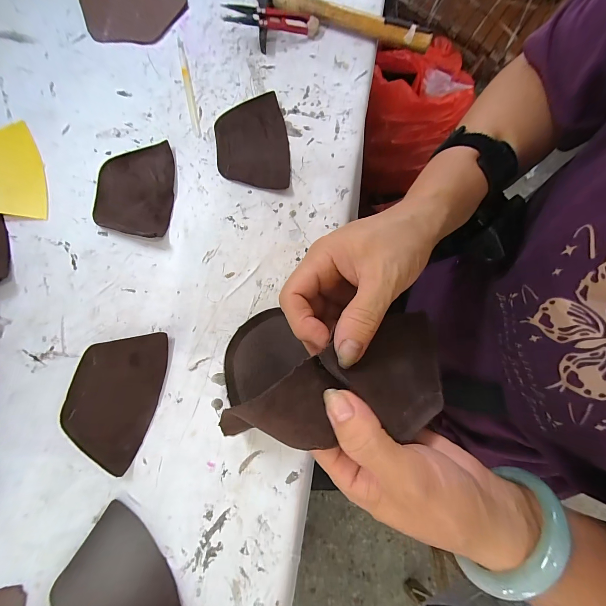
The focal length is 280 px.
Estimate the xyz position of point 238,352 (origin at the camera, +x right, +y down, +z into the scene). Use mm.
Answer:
(-54, 42, 240)

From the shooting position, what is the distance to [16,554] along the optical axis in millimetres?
217

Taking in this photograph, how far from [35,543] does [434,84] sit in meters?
0.88

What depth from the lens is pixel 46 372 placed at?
0.802ft

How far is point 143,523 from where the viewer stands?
0.22 meters

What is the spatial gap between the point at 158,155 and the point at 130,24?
7.09 inches

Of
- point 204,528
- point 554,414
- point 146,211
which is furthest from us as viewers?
point 146,211

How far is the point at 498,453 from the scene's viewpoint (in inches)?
11.40

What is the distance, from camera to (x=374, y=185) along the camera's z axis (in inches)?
27.77

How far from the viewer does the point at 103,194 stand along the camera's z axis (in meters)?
0.27

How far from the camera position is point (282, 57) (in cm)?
32.3

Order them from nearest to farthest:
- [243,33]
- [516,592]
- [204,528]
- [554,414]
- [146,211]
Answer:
[516,592], [554,414], [204,528], [146,211], [243,33]

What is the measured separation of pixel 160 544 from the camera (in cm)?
22.1

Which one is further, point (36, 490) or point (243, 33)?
point (243, 33)

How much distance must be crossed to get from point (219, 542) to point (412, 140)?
28.13 inches

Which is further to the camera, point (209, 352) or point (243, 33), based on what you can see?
point (243, 33)

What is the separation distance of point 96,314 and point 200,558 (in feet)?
0.72

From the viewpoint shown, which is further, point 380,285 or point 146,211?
point 146,211

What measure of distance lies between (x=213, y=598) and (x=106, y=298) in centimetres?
25.6

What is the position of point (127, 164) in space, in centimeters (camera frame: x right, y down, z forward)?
(-17.5, -13.8, 28.3)

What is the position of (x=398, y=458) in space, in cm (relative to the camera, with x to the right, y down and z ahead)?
(4.6, 7.5, 13.8)

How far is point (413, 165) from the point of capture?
2.113 ft

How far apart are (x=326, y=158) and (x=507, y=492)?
1.000 ft
